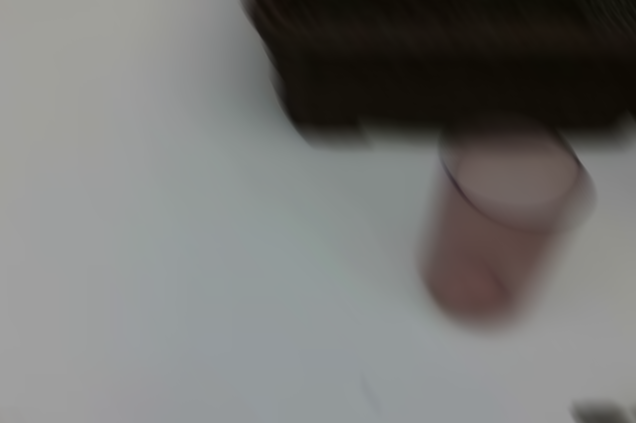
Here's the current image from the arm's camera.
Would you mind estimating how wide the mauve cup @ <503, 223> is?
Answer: About 6.6 centimetres
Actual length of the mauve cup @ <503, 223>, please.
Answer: About 10.6 centimetres
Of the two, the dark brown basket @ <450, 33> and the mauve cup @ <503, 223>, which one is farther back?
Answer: The dark brown basket
